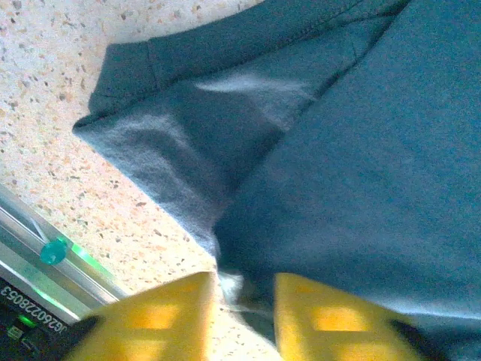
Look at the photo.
* **Euclidean distance to the cloth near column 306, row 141 from fingertips:** 6 cm
